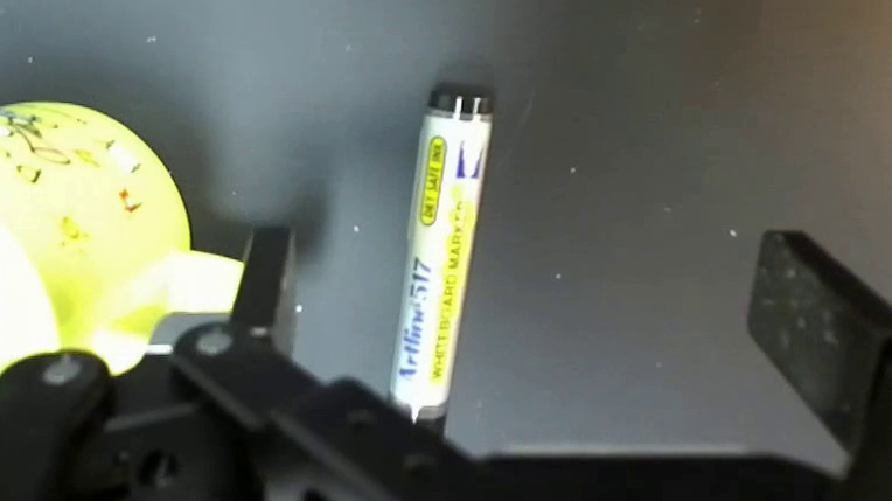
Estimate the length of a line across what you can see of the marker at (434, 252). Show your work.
Actual size ≈ 1.8 cm
Edge pixels: (407, 248), (471, 258)
Apparent size = sqrt((471 - 407)^2 + (258 - 248)^2) = 65 px
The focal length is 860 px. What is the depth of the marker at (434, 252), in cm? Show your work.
Depth = focal length * actual size / apparent size = 860 * 1.8 / 65 = 23.8 cm
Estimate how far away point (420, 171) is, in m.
0.24
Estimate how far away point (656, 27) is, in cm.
23.8
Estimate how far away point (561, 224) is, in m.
0.25
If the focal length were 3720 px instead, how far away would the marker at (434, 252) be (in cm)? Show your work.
Depth = focal length * actual size / apparent size = 3720 * 1.8 / 65 = 103.0 cm
